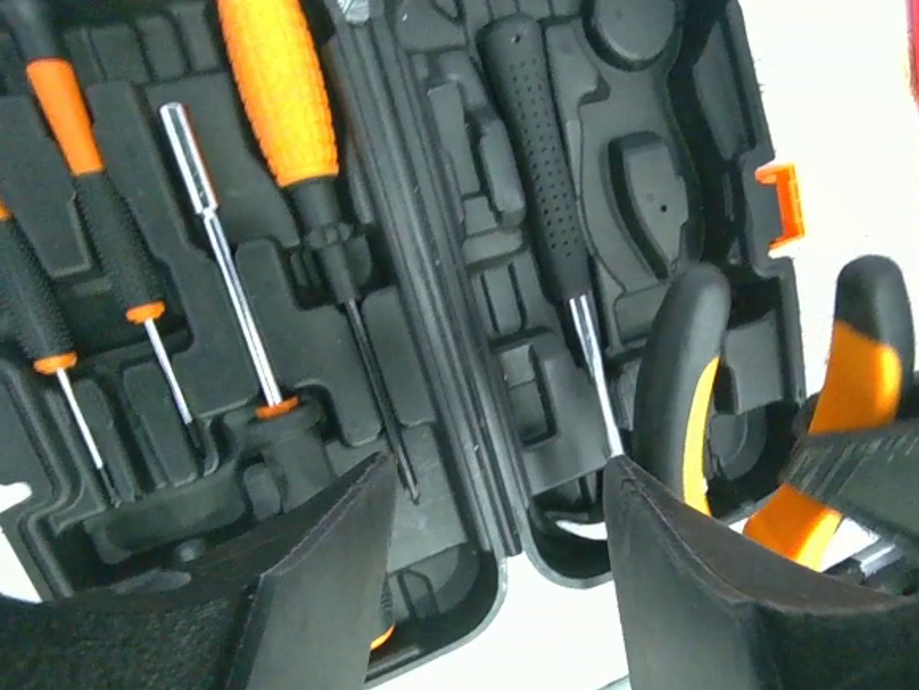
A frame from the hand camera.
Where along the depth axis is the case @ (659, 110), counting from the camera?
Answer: 25.5 cm
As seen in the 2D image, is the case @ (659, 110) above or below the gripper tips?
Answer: Above
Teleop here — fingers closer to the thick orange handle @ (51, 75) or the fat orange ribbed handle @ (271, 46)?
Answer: The fat orange ribbed handle
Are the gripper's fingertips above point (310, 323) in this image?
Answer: No
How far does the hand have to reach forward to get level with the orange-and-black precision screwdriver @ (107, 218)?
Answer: 8.0 cm
